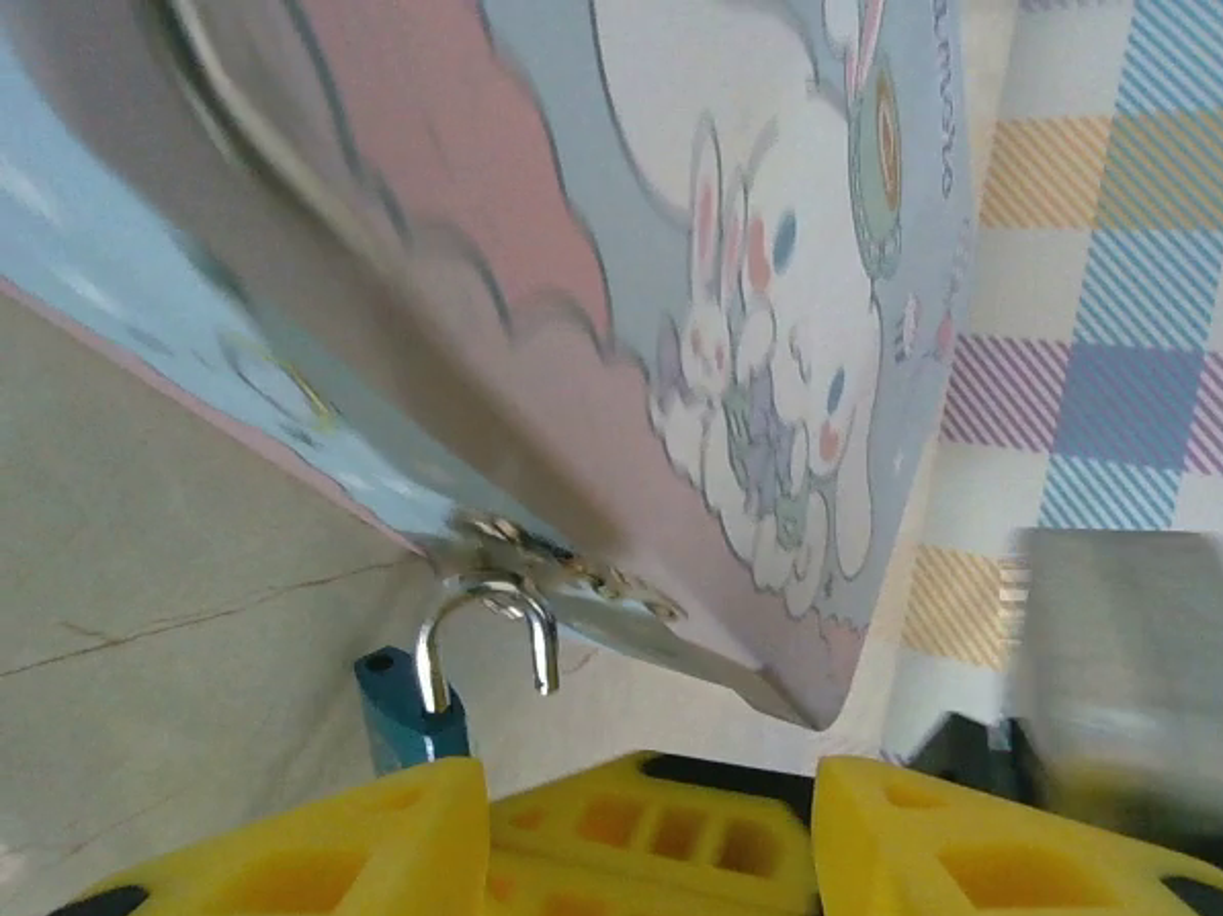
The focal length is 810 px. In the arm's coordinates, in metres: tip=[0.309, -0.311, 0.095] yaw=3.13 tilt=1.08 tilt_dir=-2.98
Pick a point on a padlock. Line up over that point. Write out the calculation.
Padlock: pixel (410, 718)
Where the gripper would land: (231, 652)
Offset right in the image ≈ 0.011 m
Offset up in the image ≈ -0.011 m
Image right, in the arm's axes = (cos(yaw), sin(yaw)) = (cos(3.13), sin(3.13)) = (-1.000, 0.012)
Image up, in the arm's axes = (-sin(yaw), cos(yaw)) = (-0.012, -1.000)
Move = offset right · image right + offset up · image up = 0.011 · (-1.000, 0.012) + (-0.011) · (-0.012, -1.000) = (-0.011, 0.011) m
Target = tip + move = (0.309, -0.311) + (-0.011, 0.011) = (0.298, -0.300) m
Length of the move = √((-0.011)² + 0.011²) = 0.016 m
Lined up to begin with (within 0.02 m)? 0.016 < 0.02, so yes
